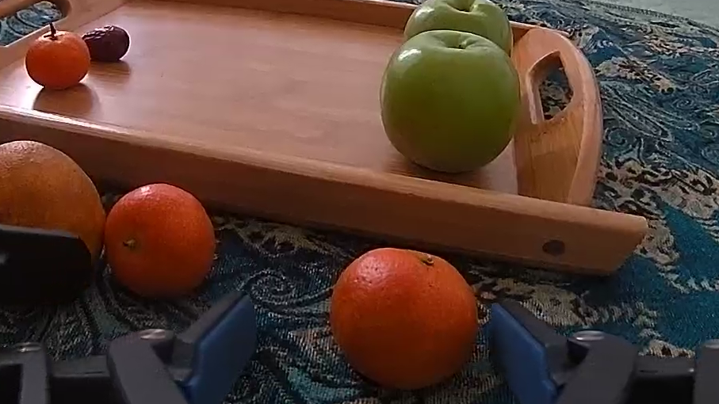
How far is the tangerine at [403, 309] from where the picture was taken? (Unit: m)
0.144 m
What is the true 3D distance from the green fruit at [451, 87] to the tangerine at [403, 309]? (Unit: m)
0.100 m
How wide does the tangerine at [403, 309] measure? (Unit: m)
0.039 m
